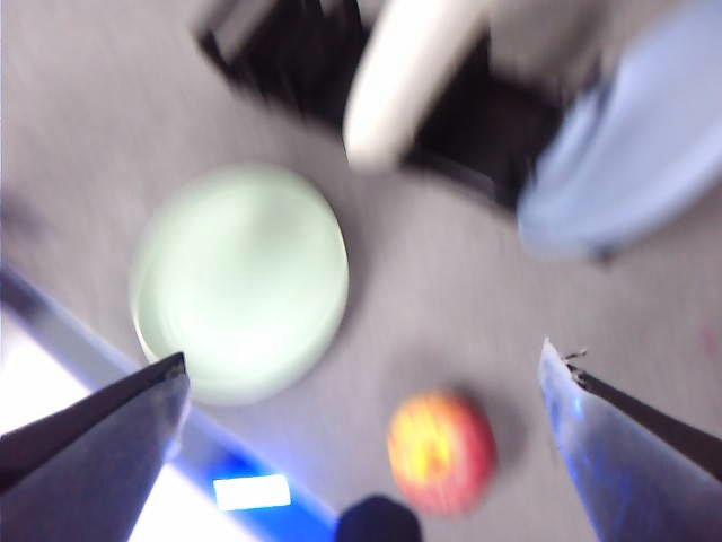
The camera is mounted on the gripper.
left or right from the jaws to the green plate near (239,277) ... left
